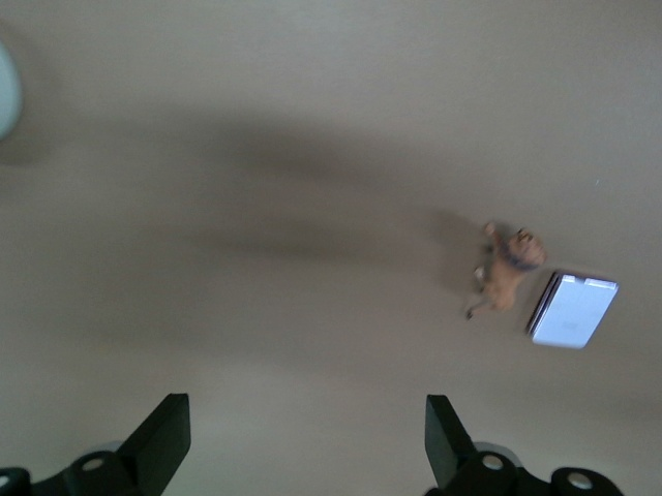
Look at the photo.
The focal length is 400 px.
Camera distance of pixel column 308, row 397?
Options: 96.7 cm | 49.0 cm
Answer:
49.0 cm
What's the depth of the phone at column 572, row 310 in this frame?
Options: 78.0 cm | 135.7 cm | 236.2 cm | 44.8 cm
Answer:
44.8 cm
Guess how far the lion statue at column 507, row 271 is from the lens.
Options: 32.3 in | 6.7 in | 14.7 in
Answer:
14.7 in
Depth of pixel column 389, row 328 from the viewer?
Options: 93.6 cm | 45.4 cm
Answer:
45.4 cm
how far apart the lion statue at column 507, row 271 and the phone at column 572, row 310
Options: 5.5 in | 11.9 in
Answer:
5.5 in
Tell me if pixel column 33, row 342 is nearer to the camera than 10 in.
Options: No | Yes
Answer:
No
